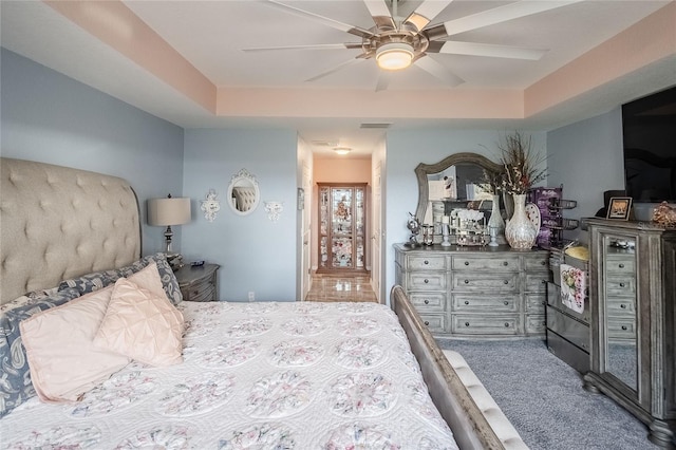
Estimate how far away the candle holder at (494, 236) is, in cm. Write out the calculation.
Opposite edges: (494, 227), (493, 246)
Physical size ≈ 24.4 cm
Apparent size = √((494 - 493)² + (246 - 227)²) = 19 px
Focal length ≈ 320 px
Distance = focal length · physical size / apparent size = 320 · 24.4 / 19 = 410.9 cm
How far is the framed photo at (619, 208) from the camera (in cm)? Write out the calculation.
Opposite edges: (607, 208), (631, 208)
Physical size ≈ 18.6 cm
Apparent size = 631 - 607 = 24 px
Distance = focal length · physical size / apparent size = 320 · 18.6 / 24 = 248.0 cm
